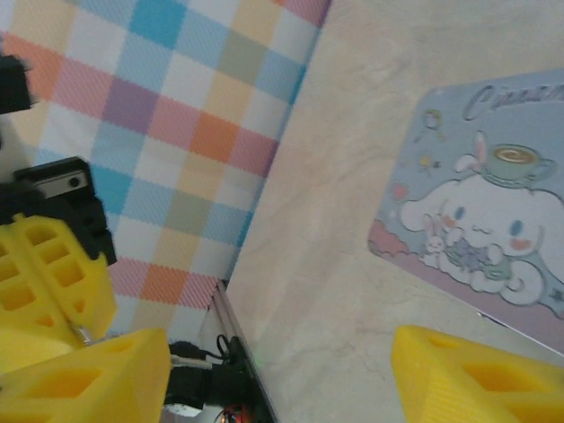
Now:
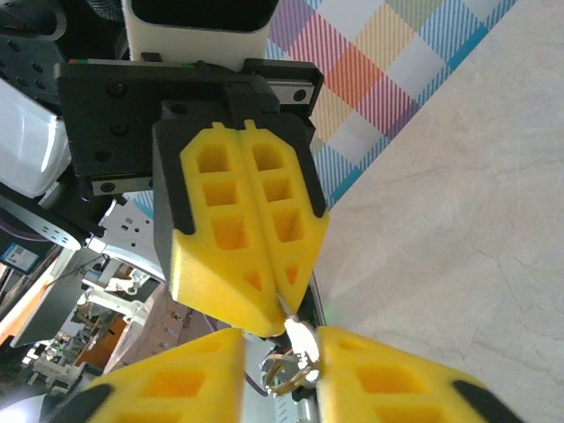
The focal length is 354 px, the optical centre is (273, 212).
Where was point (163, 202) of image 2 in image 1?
moved
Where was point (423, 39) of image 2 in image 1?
[261, 90]
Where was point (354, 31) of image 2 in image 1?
[200, 101]
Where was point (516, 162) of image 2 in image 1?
[346, 168]
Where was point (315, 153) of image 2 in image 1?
[207, 212]
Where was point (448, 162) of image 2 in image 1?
[306, 184]
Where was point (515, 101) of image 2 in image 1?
[334, 121]
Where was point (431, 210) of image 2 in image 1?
[304, 230]
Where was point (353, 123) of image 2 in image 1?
[231, 176]
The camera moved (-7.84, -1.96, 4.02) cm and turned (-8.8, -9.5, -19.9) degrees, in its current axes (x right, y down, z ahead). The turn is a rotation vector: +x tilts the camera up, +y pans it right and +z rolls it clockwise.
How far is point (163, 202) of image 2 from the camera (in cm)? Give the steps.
In image 1: it moved, so can't triangulate
Depth: about 10.4 cm
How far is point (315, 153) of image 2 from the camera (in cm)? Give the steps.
In image 1: (207, 212)
Lens distortion: small
With the camera's turn undone = (207, 212) rotated by (8.8, 9.5, 19.9) degrees = (278, 146)
Disparity in x = 278 - 315 = -37 px
Pixels from centre = 278 - 273 = 5 px
Depth = (focal length * move right - pixels from centre * move ahead) / disparity = (354 * (-7.84) - 5 * 4.02) / (-37) = (-2775.36 - 20.1) / (-37) = -2795.46 / (-37) = 75.6 cm
